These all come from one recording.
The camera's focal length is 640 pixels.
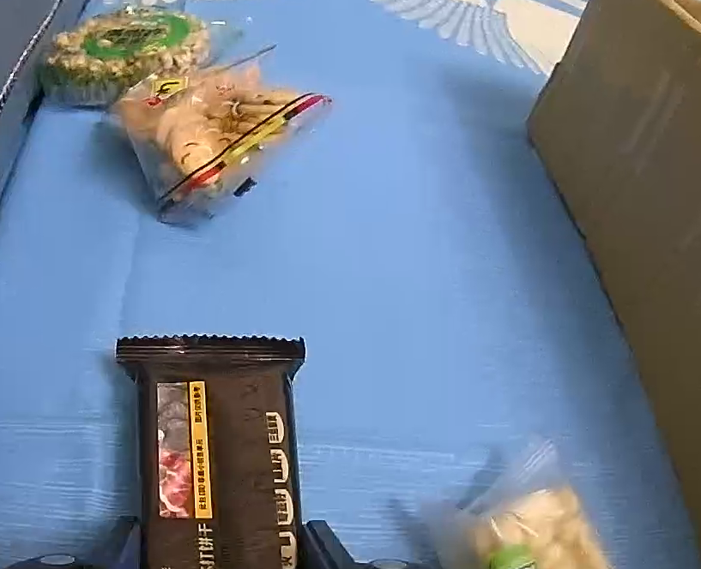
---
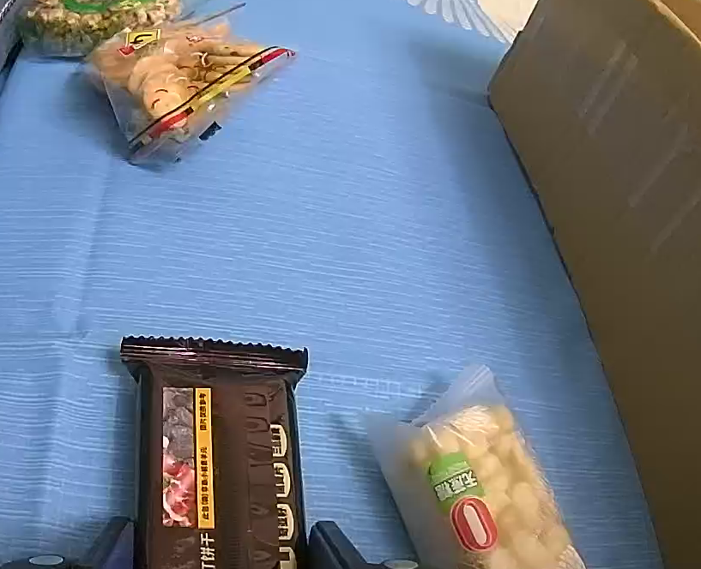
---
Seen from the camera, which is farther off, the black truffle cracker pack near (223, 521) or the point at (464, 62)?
the point at (464, 62)
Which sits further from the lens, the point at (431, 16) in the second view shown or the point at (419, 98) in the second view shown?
It's the point at (431, 16) in the second view shown.
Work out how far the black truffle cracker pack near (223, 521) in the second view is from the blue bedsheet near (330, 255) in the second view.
They're about 13.2 cm apart.
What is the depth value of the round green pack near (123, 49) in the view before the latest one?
Maybe 28.3 cm.
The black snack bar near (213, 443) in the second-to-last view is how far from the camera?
I'd estimate 15.2 cm.
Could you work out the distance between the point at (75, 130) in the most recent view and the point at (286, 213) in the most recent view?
10.0 cm
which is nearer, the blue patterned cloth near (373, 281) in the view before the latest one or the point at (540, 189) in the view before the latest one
The blue patterned cloth near (373, 281) in the view before the latest one, it seems.
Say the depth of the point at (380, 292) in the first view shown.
About 24.6 cm.
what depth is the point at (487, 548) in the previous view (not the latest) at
Maybe 15.3 cm.
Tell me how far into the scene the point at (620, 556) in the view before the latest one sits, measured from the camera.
Approximately 19.5 cm.
